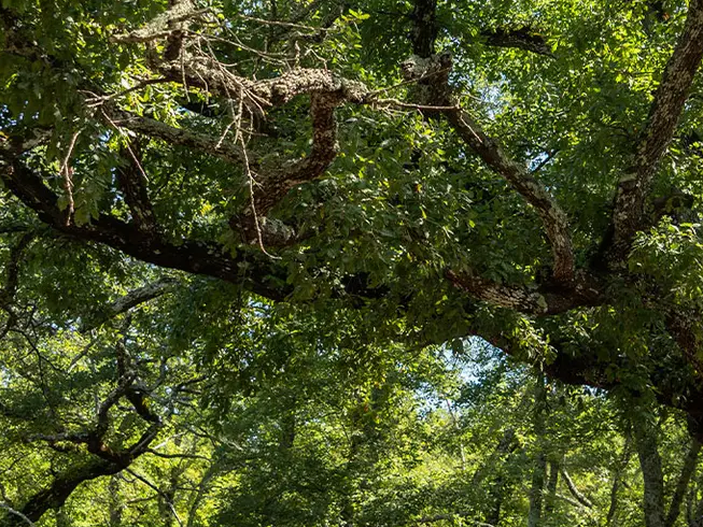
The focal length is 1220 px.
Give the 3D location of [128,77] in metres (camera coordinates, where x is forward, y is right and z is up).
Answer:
(6.25, -1.06, 0.91)

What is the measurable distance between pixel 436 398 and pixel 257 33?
1339 centimetres

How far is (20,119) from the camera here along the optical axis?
21.9 ft

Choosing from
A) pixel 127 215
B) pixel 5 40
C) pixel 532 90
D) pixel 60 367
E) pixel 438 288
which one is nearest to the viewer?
pixel 5 40

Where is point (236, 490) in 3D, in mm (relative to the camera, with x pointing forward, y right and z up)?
(15579, -1366, -2803)

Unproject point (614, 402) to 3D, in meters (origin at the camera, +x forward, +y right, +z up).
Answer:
(9.66, 2.11, -1.12)

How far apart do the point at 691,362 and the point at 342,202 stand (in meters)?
3.15

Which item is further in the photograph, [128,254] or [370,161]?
[128,254]

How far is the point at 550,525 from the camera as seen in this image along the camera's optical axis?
55.6ft

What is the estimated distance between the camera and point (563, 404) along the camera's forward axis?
1285cm

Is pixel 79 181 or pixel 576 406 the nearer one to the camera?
pixel 79 181

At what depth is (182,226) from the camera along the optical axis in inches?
327

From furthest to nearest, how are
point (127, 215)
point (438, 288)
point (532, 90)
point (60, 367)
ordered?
point (60, 367) > point (532, 90) > point (127, 215) > point (438, 288)

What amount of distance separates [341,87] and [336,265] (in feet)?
3.85

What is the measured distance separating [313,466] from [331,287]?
798 cm

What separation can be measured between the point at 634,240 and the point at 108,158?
10.5 feet

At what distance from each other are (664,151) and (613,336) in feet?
4.18

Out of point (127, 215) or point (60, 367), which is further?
point (60, 367)

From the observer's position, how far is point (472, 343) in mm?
17506

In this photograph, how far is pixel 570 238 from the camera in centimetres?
746

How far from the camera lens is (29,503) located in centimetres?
1510

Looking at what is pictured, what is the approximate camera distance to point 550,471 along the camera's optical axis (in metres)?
24.2

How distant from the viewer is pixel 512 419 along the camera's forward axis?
65.9 ft
